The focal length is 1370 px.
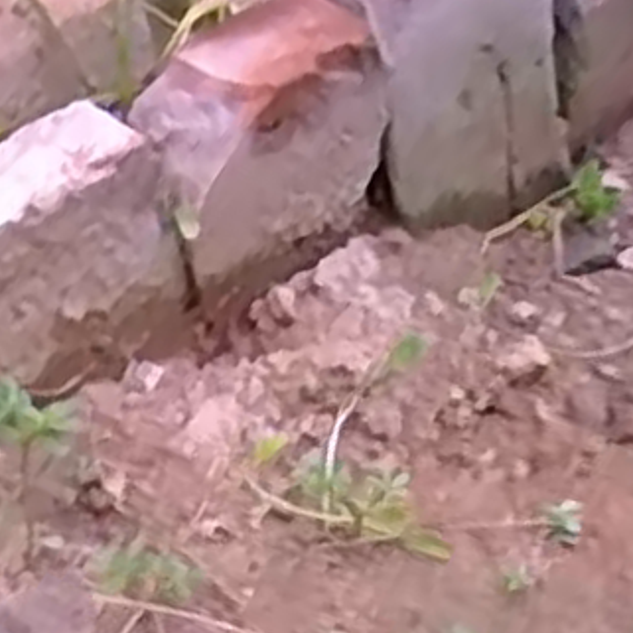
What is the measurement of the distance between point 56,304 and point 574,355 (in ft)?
0.75

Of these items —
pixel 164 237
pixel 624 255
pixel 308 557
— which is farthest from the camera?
pixel 624 255

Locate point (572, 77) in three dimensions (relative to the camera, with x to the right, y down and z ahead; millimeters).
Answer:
(132, -123, 711)

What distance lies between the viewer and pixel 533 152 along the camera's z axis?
702 mm

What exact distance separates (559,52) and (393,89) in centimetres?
12.0

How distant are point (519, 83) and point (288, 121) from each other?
0.15m

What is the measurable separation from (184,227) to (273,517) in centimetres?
12.9

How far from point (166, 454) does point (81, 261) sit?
8.6 cm

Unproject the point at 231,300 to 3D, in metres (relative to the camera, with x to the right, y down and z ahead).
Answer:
(-0.039, -0.007, 0.622)

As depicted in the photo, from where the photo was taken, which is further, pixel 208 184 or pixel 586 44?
pixel 586 44

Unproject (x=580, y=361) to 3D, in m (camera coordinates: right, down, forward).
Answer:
(0.116, 0.020, 0.609)

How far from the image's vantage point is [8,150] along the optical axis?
1.804ft

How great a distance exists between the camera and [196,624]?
0.49 meters

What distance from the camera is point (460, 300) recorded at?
641mm

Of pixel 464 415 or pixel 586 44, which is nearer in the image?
pixel 464 415

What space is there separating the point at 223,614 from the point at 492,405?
0.509 ft

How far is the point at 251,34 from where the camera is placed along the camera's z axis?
1.937 feet

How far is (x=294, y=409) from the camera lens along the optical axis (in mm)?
582

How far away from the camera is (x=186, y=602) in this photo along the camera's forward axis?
49.5cm

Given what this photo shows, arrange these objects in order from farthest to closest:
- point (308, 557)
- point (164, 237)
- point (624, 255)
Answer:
point (624, 255), point (164, 237), point (308, 557)

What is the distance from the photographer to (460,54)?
625 millimetres

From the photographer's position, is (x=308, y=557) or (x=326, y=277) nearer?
(x=308, y=557)

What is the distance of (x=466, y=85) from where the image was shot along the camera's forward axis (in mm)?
639
